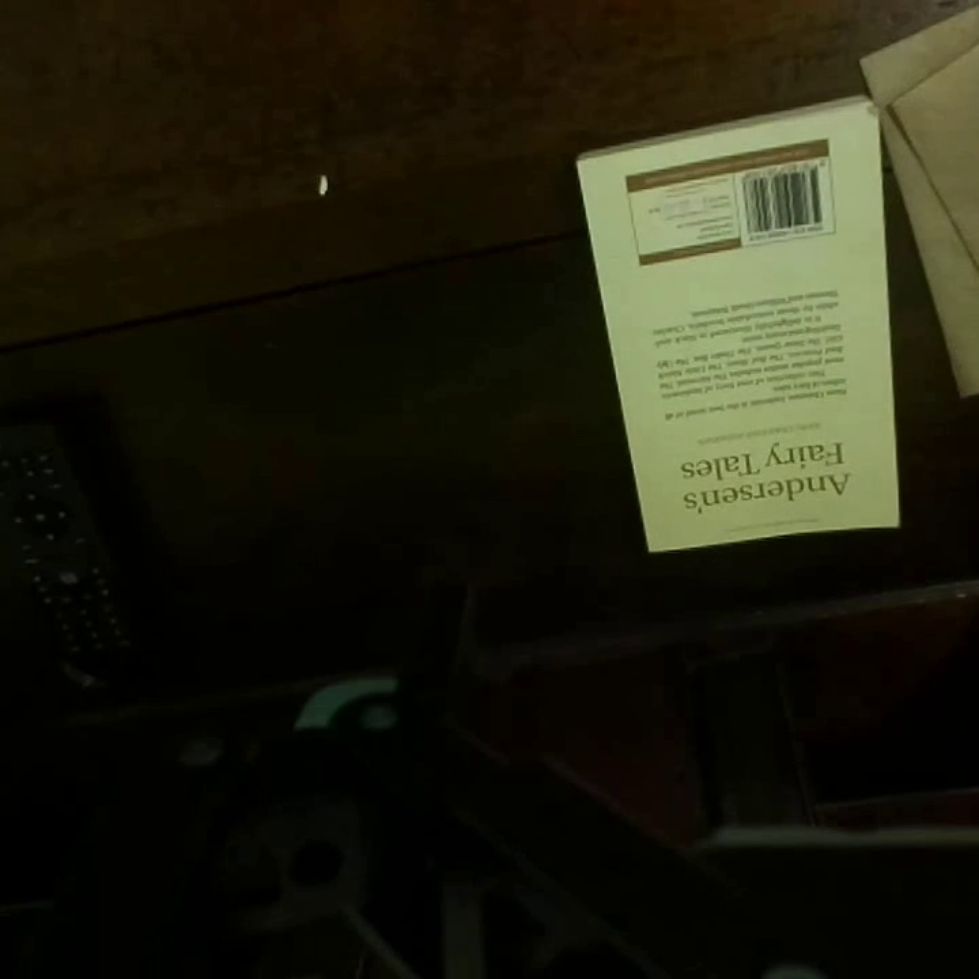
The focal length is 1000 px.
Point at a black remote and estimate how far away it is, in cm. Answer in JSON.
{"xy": [31, 487], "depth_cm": 51.0}
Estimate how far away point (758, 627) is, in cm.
56.3
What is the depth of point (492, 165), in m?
0.46
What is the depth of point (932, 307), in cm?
47.7
